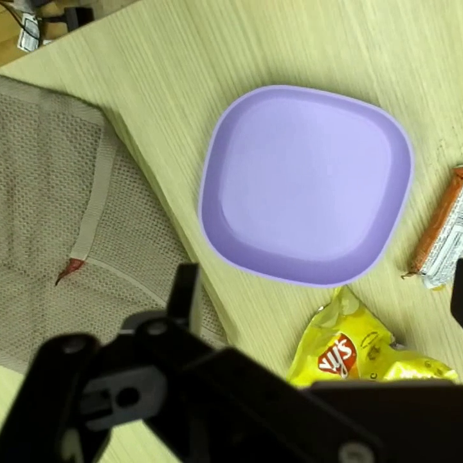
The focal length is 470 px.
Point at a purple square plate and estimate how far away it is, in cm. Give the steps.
Pixel: (305, 180)
Opposite edges: (204, 163), (403, 209)
Size in the image = √((403 − 204)² + (209 − 163)²) = 204 px
Actual size ≈ 18.6 cm
Depth = focal length × actual size ÷ size in the image = 470 × 18.6 ÷ 204 = 42.9 cm
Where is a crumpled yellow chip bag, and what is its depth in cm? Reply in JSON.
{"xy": [351, 344], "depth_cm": 47.2}
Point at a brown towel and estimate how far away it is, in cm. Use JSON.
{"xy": [23, 213], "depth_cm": 49.3}
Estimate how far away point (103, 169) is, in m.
0.45
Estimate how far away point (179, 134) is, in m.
0.45
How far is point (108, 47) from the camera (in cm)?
42.4
